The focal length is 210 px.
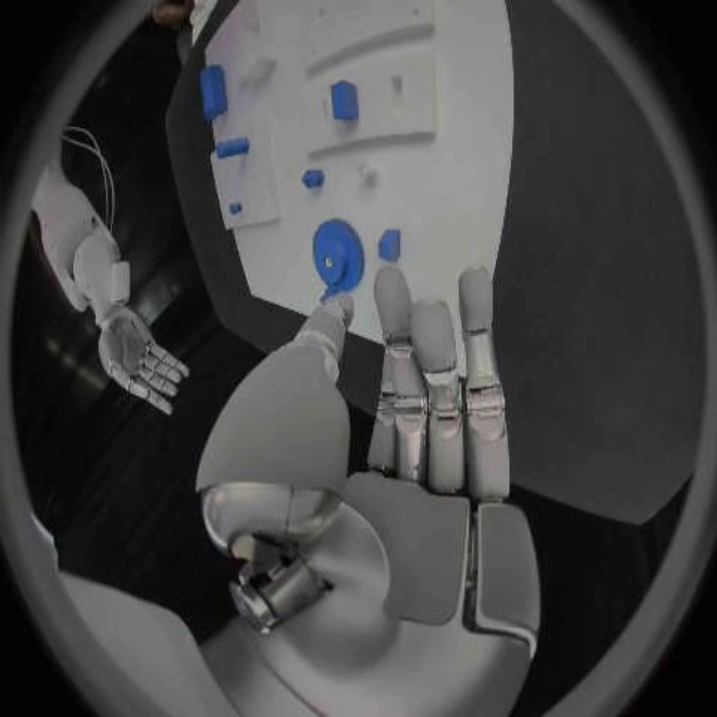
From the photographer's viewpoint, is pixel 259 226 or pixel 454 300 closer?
pixel 454 300

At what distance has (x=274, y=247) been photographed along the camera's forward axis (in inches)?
9.38

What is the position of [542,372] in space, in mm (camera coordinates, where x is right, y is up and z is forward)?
(176, -10, 151)

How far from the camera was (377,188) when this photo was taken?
0.484 ft

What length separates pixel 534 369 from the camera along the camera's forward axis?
157mm

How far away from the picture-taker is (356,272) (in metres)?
0.181

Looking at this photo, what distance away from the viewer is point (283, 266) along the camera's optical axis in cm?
24.7

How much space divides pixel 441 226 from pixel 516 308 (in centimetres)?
8.6

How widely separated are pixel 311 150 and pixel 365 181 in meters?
0.065

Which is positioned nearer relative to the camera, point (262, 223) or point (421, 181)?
point (421, 181)

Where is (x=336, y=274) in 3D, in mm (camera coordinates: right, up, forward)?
(-24, 65, 183)

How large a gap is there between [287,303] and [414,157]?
0.724 ft

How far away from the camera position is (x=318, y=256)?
0.615 feet

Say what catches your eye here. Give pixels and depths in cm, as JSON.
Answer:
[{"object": "disc", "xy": [338, 254], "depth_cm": 17.3}]

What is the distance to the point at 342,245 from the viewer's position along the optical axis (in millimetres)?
171

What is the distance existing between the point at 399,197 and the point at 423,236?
33mm

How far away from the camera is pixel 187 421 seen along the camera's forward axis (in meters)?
0.644
